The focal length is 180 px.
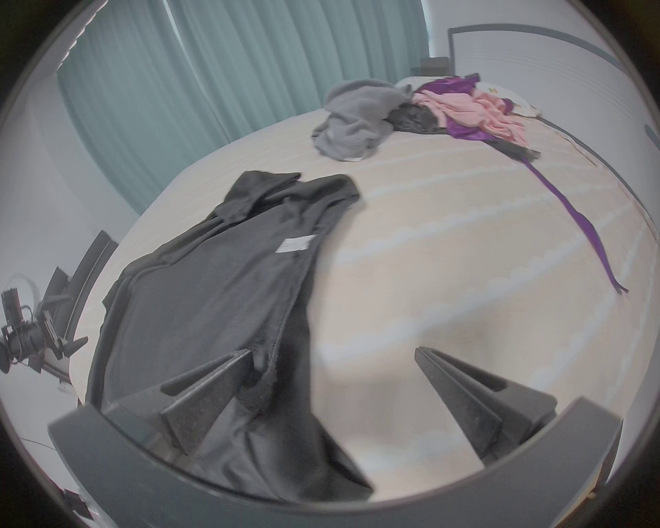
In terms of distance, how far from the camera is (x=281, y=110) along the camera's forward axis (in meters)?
1.06

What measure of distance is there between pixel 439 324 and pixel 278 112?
5.287 feet

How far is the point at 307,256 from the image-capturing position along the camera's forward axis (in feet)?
0.51

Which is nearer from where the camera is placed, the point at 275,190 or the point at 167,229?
the point at 275,190

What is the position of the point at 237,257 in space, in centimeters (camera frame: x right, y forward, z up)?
(-10.1, 18.3, 0.7)

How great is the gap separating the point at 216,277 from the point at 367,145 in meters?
0.29

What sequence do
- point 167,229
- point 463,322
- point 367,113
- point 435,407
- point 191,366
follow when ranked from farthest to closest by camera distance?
point 167,229 → point 367,113 → point 191,366 → point 463,322 → point 435,407

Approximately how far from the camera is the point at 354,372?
10.3 cm

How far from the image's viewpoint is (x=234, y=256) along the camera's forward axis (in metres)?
0.19

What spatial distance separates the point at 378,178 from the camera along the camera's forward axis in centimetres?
22.0

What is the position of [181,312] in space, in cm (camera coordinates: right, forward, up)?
(-17.0, 16.5, -5.5)

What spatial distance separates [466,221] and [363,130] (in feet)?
0.68

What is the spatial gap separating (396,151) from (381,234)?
0.20 m

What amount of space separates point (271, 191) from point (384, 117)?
28.8 cm

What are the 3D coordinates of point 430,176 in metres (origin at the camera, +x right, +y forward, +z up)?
(0.133, 0.199, 0.114)

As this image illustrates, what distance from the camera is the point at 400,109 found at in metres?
0.31

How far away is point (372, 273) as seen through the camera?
0.462 ft

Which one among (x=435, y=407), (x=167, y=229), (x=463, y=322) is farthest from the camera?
(x=167, y=229)

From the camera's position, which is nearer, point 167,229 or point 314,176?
point 314,176

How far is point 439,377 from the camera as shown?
64mm

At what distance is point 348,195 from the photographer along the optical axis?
7.55 inches

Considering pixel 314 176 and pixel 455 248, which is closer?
pixel 455 248

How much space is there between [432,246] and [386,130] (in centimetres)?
31.4
